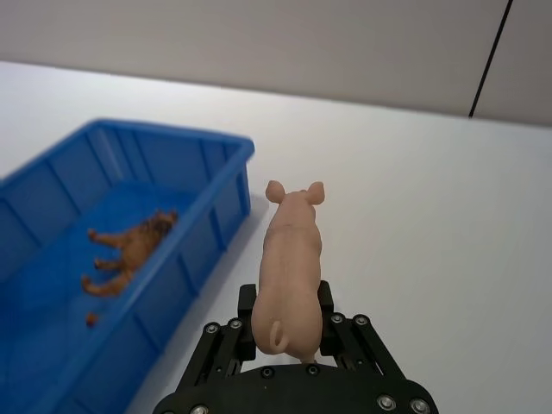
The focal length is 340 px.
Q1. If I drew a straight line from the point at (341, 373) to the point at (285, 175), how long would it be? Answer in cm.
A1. 27.2

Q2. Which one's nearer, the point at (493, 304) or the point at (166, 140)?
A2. point at (493, 304)

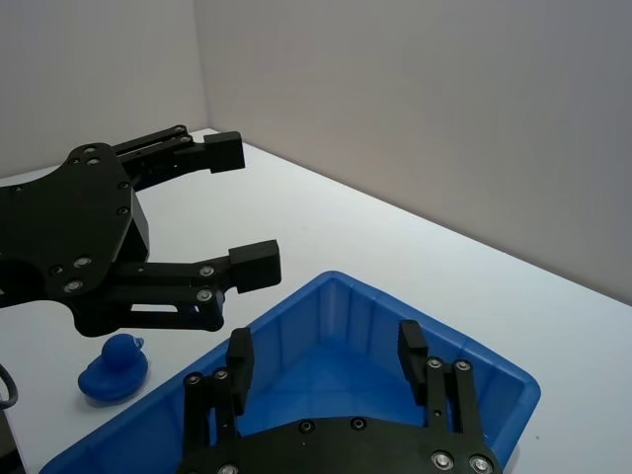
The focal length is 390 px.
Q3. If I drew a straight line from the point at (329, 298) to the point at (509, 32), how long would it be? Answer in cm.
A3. 32.0

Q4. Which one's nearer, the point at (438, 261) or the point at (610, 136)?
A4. point at (610, 136)

